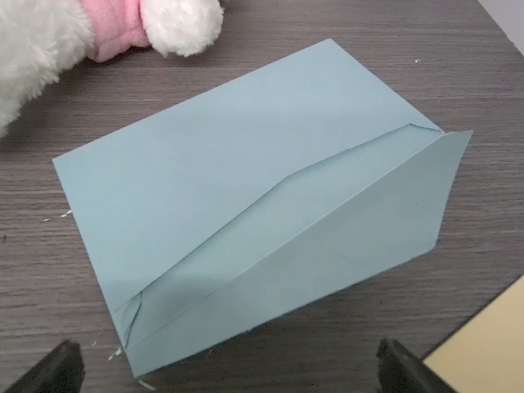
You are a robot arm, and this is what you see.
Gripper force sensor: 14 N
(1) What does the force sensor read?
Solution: The gripper force sensor reads 14 N.
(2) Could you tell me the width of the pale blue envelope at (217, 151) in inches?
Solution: Looks like 5.4 inches.
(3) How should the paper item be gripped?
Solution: Gently, without creasing it
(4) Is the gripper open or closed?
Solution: The gripper is open.
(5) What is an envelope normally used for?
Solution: Holding and mailing letters
